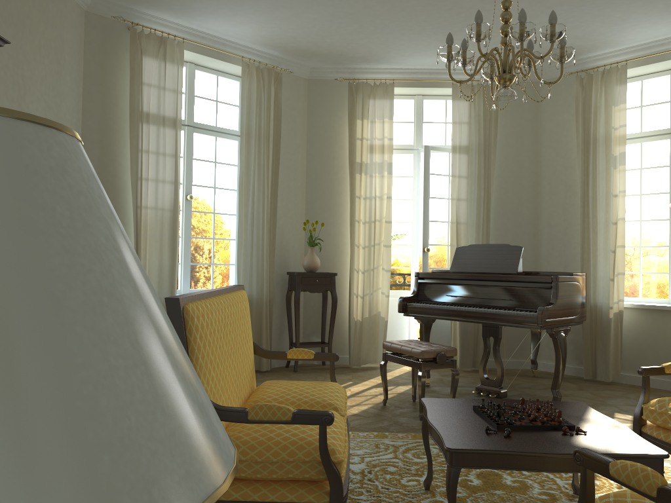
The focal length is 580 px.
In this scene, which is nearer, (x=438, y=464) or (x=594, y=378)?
(x=438, y=464)

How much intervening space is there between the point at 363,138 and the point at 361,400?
3.21 m

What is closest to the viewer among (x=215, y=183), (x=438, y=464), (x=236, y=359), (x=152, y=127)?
(x=236, y=359)

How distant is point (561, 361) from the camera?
191 inches

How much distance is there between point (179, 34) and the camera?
591 centimetres

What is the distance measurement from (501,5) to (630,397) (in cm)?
408

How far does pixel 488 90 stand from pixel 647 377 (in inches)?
182

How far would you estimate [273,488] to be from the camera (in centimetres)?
209

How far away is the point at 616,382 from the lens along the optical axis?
20.5 feet

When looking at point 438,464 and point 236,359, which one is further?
point 438,464

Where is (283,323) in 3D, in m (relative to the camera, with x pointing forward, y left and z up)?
(6.88, 0.62, -0.86)

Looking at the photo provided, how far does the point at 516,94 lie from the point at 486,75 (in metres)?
0.40

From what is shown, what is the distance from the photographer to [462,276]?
548 cm

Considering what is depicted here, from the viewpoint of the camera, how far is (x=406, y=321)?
735 cm

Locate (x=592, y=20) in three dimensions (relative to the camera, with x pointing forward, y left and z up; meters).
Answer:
(5.57, -2.46, 2.21)

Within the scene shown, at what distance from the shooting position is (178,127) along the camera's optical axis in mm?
5762

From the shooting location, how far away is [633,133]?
21.5ft

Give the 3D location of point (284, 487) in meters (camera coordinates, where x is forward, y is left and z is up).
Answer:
(2.09, 0.18, -0.85)

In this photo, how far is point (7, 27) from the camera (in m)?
4.13

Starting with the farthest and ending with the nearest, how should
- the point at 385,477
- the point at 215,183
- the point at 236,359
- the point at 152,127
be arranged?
the point at 215,183, the point at 152,127, the point at 385,477, the point at 236,359

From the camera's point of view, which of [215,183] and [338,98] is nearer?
[215,183]

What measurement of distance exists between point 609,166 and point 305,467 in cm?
544

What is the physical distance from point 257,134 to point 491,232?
9.88 feet
